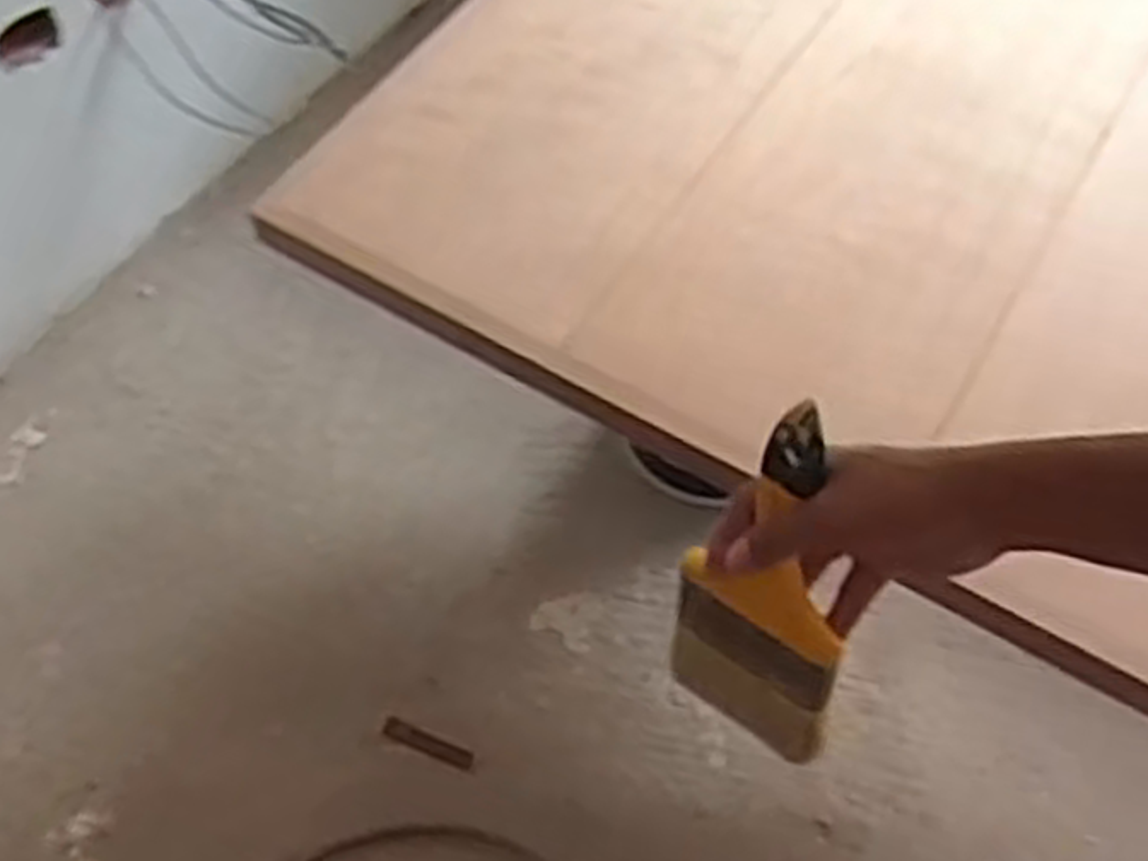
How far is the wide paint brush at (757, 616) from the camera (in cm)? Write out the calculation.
Edge pixels: (805, 398), (764, 745)
Physical size parallel to the image plane ~ 18.0 cm
Size in pixels = sqrt((805 - 764)**2 + (745 - 398)**2) = 349 px
Focal length ~ 1340 px
Depth = focal length * physical size / size in pixels = 1340 * 18.0 / 349 = 69.1 cm
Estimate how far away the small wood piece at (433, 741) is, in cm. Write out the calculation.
Edge pixels: (383, 723), (473, 765)
Physical size parallel to the image plane ~ 11.7 cm
Size in pixels = sqrt((473 - 383)**2 + (765 - 723)**2) = 99 px
Depth = focal length * physical size / size in pixels = 1340 * 11.7 / 99 = 158.4 cm
